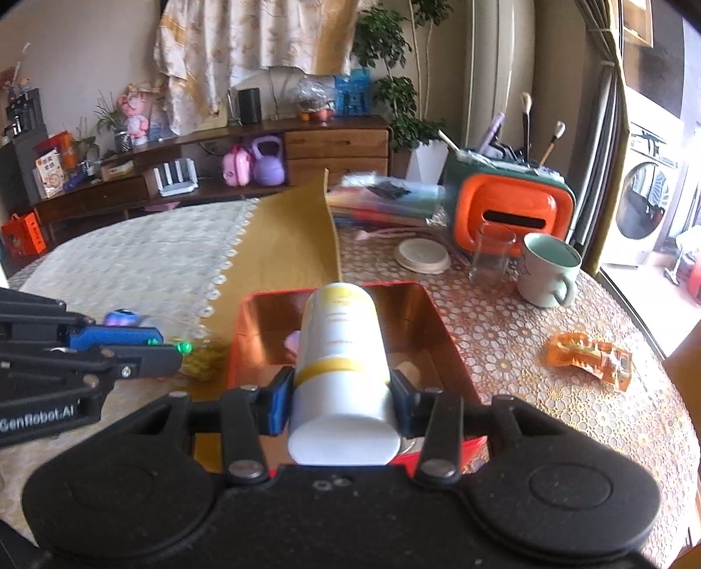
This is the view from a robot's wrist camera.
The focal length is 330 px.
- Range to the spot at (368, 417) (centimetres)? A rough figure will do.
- 10 centimetres from the camera.
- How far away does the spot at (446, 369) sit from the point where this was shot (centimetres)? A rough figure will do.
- Maybe 28 centimetres.
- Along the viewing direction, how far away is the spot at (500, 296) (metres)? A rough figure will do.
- About 0.40 metres.
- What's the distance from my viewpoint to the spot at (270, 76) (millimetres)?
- Estimated at 1500 millimetres.
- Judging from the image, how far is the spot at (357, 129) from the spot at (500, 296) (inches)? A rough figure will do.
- Approximately 51 inches.
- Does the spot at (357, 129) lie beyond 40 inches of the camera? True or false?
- True
